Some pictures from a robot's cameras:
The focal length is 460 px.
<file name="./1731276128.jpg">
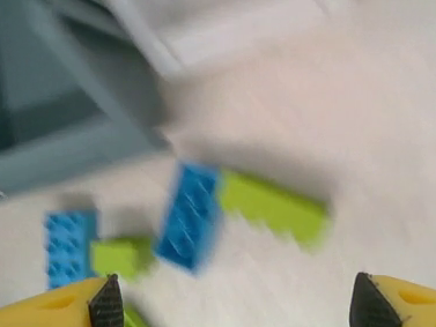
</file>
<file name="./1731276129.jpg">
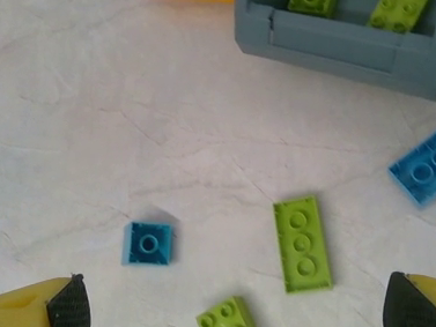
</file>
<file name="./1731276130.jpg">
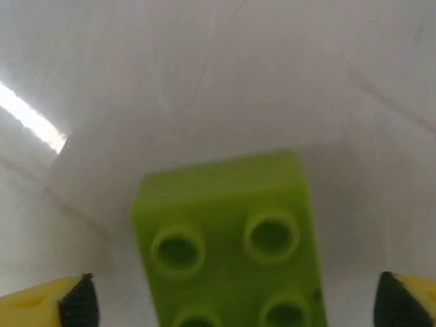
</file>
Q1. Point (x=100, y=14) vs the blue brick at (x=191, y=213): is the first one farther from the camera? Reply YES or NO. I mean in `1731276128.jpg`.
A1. NO

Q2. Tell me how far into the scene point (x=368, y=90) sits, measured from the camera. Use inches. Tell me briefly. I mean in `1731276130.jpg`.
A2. 3.6 inches or so.

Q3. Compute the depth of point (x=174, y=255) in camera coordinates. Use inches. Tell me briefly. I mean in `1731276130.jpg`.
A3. Approximately 3.2 inches.

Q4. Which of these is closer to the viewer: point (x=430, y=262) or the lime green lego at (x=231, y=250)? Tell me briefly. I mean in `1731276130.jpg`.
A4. Closer: the lime green lego at (x=231, y=250)

